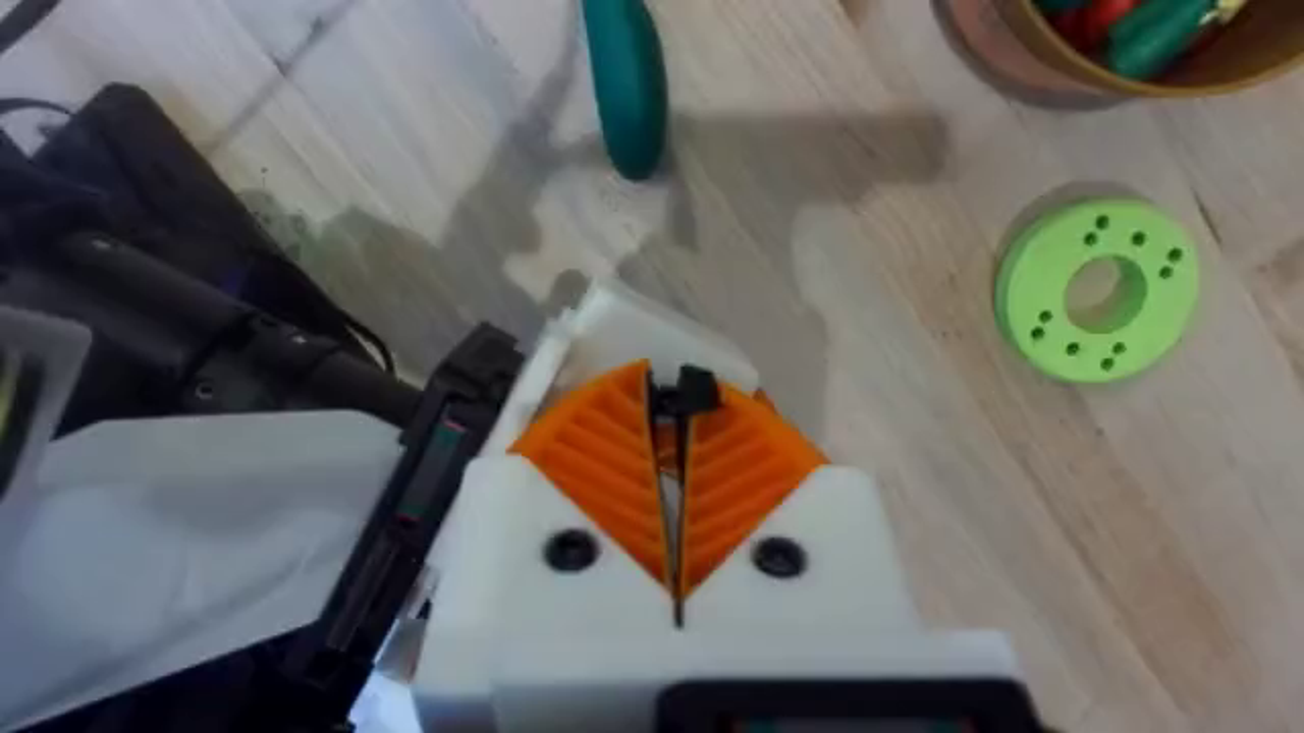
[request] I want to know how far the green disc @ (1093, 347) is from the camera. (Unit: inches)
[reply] 14.0in, roughly.
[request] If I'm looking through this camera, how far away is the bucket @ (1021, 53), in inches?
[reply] Roughly 11.0in from the viewpoint.
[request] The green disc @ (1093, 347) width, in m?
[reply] 0.090m wide.
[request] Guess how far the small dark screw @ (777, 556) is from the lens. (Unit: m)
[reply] Roughly 0.137m from the viewpoint.
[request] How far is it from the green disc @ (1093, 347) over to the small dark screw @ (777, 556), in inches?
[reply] Close to 11.4in.
